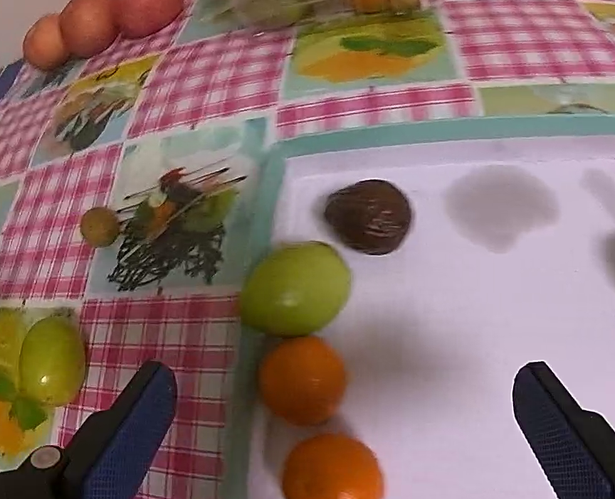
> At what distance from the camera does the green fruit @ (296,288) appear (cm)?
The green fruit @ (296,288) sits about 16.1 centimeters away.
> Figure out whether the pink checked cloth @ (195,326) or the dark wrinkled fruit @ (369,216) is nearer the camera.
The dark wrinkled fruit is in front.
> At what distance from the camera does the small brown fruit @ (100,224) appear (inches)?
The depth is 9.4 inches.
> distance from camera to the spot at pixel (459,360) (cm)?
The camera is 16.6 centimeters from the spot at pixel (459,360).
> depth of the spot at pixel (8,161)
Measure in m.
Roughly 0.340 meters.
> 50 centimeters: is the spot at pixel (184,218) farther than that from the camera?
No.
